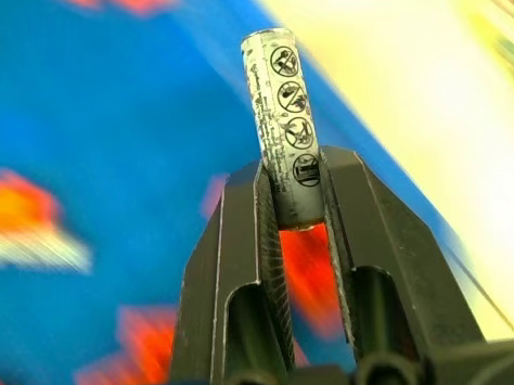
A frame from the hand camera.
For the silver-grey battery, the width is 1.3 cm.
In the real world, the longest dimension of the silver-grey battery is about 4.8 cm.
